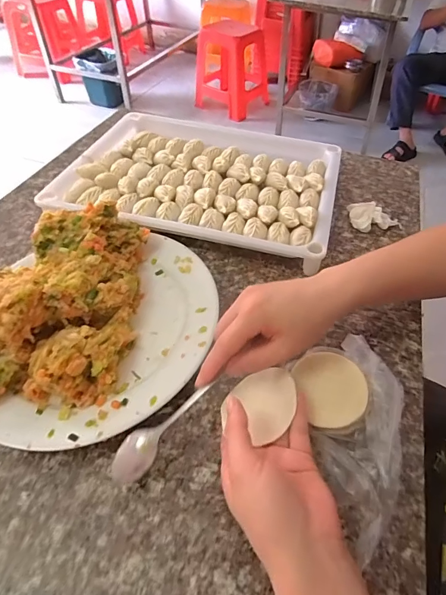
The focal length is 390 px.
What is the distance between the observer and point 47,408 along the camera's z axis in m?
0.398

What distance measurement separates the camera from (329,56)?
200.1 cm

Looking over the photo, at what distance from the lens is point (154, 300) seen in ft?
1.545

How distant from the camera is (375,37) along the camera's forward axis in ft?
6.544

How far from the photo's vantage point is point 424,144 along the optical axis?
1876mm

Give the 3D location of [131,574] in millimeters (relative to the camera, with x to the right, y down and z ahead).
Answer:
(-60, 190, 344)

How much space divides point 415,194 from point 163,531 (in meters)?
0.544

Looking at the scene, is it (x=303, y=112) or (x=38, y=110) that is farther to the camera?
(x=38, y=110)

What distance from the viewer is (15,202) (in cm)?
59.2

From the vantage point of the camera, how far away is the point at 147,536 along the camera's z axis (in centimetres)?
35.5

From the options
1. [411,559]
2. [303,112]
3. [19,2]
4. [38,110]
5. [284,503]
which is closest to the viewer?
[284,503]

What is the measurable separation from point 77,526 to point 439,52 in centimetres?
248.5

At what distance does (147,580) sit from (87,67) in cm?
231.4

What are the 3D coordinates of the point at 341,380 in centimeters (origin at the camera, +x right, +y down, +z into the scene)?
(11.4, 7.2, 37.9)

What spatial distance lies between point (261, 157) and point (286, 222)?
0.151 metres

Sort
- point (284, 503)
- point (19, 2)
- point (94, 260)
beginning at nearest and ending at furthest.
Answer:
point (284, 503) < point (94, 260) < point (19, 2)

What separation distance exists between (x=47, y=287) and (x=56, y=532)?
7.55 inches

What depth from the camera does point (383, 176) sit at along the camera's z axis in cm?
61.0

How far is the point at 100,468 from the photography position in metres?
0.385

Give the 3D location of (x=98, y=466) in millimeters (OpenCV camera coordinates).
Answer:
(-98, 132, 386)

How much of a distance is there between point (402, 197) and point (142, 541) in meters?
0.531

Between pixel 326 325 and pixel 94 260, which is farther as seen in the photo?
pixel 94 260

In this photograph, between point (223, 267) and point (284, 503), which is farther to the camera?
point (223, 267)
